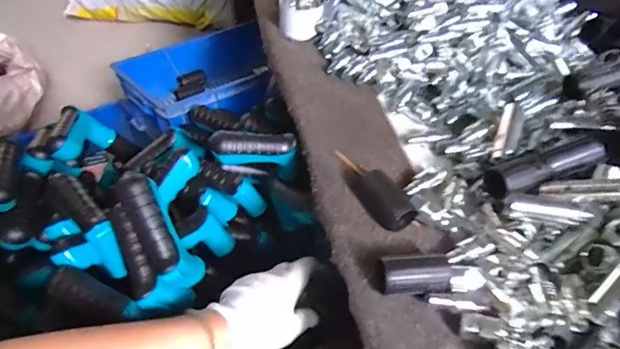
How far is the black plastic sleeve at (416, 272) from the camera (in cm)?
40.4
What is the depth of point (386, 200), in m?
0.447
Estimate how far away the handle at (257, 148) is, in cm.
56.5
